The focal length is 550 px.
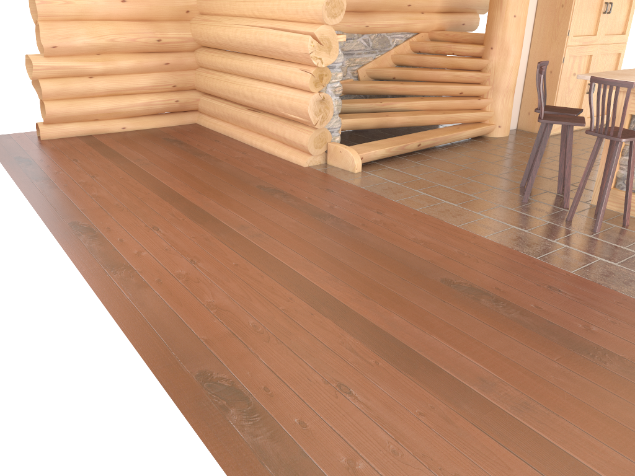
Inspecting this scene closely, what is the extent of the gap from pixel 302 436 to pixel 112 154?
556 cm

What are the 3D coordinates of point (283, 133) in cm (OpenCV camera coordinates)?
(-44, -133, 700)

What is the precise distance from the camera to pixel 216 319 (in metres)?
3.49

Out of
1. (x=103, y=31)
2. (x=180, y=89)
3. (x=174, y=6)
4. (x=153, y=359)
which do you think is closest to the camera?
(x=153, y=359)

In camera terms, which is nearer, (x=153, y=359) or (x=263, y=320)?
(x=153, y=359)

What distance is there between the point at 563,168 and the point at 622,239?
130 cm

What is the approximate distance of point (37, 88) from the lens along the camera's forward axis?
25.4ft

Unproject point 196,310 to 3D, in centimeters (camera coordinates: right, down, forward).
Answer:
(-79, 47, 359)

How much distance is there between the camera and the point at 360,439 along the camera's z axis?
8.40 ft

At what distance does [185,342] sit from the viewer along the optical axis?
326 cm

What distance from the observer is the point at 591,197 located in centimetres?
585

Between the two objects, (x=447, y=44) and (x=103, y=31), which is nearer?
(x=103, y=31)

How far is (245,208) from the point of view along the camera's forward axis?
5.35 metres

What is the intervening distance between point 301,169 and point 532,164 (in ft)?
8.60

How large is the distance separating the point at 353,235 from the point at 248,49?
364 cm

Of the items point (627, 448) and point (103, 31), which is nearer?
point (627, 448)

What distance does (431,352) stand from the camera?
3.20 metres

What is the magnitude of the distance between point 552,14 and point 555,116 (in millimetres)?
3500

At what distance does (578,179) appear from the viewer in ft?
21.1

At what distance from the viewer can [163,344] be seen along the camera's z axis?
127 inches

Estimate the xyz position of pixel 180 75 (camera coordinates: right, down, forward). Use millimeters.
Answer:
(-2128, -2523, 8557)

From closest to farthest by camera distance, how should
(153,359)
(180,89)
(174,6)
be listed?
(153,359), (174,6), (180,89)

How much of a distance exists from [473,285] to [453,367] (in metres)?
1.04
